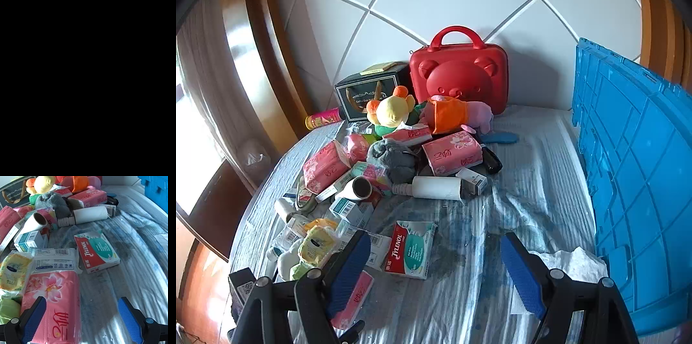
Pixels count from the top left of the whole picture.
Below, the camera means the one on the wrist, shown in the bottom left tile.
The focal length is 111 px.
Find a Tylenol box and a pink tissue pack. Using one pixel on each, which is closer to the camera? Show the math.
Tylenol box: at (96, 252), depth: about 22.4 cm
Pink tissue pack: at (56, 306), depth: about 13.9 cm
Comparison: 13.9 < 22.4
Closer: pink tissue pack
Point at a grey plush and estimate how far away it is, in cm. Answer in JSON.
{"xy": [52, 202], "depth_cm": 25.6}
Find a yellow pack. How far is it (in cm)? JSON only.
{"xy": [14, 272], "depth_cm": 16.0}
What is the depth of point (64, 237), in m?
0.279
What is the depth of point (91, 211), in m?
0.292
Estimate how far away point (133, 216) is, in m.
0.320
